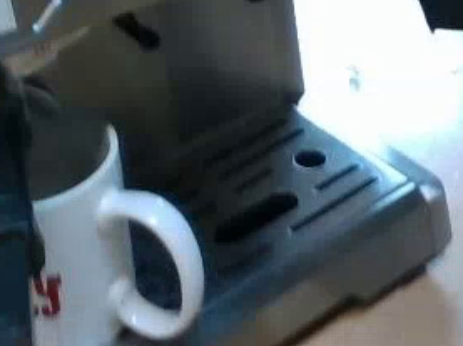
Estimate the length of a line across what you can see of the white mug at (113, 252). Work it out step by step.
Real size ≈ 9.4 cm
Edges: (101, 122), (120, 325)
Size in pixels = √((120 − 101)² + (325 − 122)²) = 204 px
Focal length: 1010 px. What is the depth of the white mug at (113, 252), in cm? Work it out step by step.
Depth = focal length × real size / size in pixels = 1010 × 9.4 / 204 = 46.5 cm
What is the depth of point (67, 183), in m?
0.427
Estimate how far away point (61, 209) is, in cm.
41.1
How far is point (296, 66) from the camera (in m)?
0.625
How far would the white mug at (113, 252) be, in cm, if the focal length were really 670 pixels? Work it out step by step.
Depth = focal length × real size / size in pixels = 670 × 9.4 / 204 = 30.9 cm
